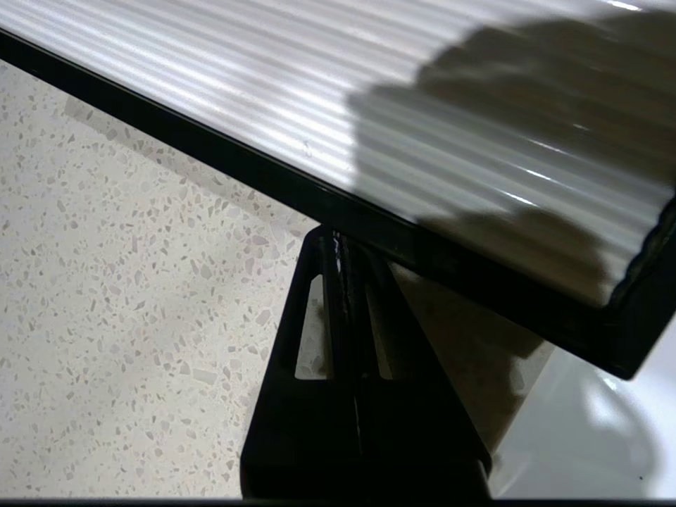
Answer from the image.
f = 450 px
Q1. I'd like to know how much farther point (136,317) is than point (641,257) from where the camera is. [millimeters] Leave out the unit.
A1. 119

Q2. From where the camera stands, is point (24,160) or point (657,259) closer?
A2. point (657,259)

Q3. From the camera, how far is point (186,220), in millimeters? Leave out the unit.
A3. 187

